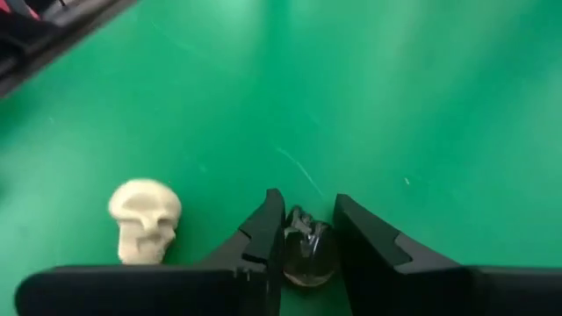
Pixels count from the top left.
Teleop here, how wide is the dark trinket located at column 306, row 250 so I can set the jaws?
0.6 inches.

